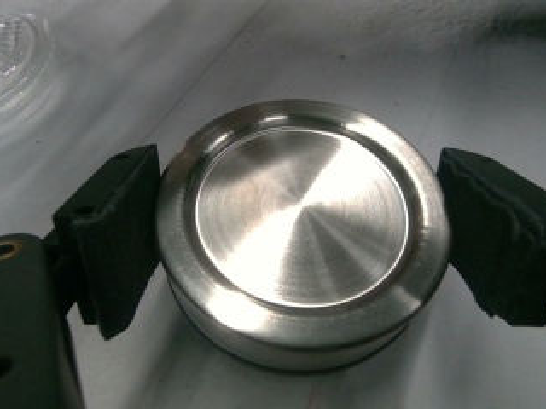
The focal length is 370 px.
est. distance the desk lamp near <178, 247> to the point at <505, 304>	Not found
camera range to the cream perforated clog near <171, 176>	Cream perforated clog not found
